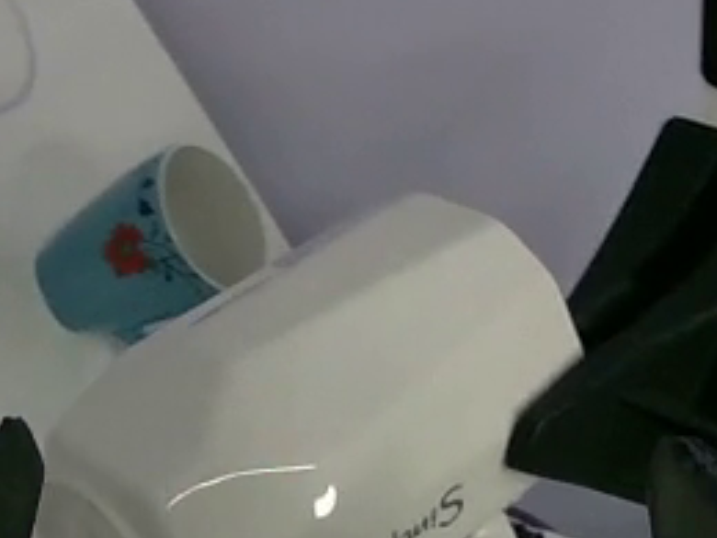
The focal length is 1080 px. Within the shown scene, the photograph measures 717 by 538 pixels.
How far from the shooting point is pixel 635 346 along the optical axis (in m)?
0.254

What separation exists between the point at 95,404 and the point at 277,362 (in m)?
0.037

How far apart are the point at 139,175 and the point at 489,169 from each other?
33.0cm

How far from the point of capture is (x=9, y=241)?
1.849ft

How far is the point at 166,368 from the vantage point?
8.43 inches

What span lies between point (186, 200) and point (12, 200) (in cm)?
9.2

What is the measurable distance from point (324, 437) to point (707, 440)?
11.6cm

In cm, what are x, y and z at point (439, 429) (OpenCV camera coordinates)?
(1.7, 3.3, 22.3)

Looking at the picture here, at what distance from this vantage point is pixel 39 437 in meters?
0.529

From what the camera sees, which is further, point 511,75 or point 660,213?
point 511,75

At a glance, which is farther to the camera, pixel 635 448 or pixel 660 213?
pixel 660 213

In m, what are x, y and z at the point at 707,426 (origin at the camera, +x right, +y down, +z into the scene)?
(0.089, 0.040, 0.270)

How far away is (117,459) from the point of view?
20.1cm

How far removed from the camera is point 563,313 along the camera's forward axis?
24.9cm

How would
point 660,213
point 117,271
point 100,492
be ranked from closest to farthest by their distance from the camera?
point 100,492
point 660,213
point 117,271

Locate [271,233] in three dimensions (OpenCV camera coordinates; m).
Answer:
(-0.063, -0.025, 0.796)

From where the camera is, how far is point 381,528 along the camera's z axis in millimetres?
214

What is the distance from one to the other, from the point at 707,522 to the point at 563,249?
2.266 ft

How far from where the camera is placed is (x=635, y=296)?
0.888ft

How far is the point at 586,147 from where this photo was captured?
76.2 centimetres

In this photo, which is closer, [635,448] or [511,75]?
[635,448]

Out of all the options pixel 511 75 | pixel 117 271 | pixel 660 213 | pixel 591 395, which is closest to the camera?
pixel 591 395

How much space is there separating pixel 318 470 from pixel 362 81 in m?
0.604
